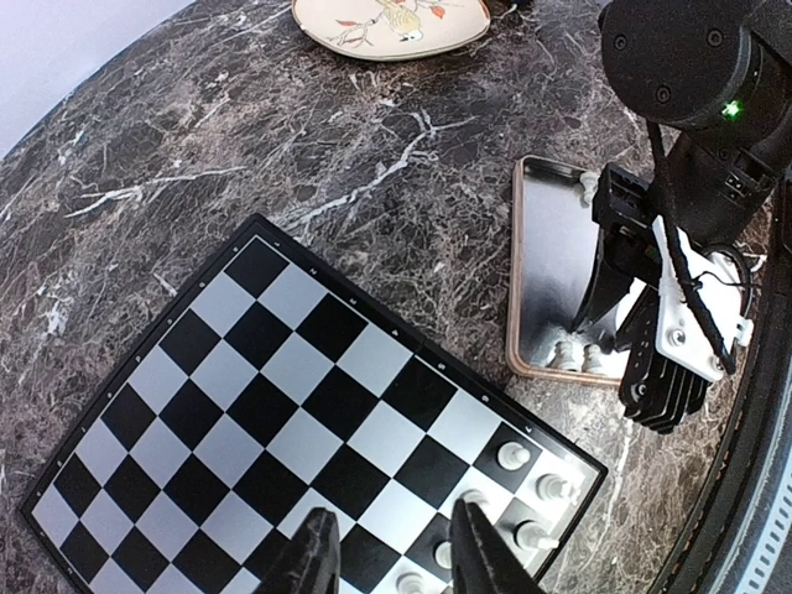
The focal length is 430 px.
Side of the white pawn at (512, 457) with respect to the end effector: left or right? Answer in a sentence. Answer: In this image, the white pawn at (512, 457) sits on the gripper's right.
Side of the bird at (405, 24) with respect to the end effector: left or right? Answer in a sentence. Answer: In this image, the bird at (405, 24) sits on the gripper's right.
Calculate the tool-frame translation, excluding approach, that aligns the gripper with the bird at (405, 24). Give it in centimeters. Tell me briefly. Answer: It's 1.5 centimeters right and 19.1 centimeters up.
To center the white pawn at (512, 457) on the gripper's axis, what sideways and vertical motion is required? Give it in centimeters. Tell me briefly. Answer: The gripper should go 6.8 centimeters right and 8.3 centimeters down.
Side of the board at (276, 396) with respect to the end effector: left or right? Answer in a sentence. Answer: In this image, the board at (276, 396) sits on the gripper's left.
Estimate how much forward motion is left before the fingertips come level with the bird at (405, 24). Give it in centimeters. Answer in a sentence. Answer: Measured along the approach axis, the fingertips are short of the bird at (405, 24) by 38.6 centimeters.
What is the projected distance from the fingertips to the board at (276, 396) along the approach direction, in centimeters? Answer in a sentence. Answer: In the pointing direction, the distance still to close between the jaws and the board at (276, 396) is 12.6 centimeters.
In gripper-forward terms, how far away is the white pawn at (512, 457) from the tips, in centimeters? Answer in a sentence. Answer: The gripper's remaining advance to be level with the white pawn at (512, 457) is 10.2 centimeters.
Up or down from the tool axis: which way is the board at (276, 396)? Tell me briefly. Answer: It's down in the gripper's frame.
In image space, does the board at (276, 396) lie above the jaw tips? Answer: Yes.
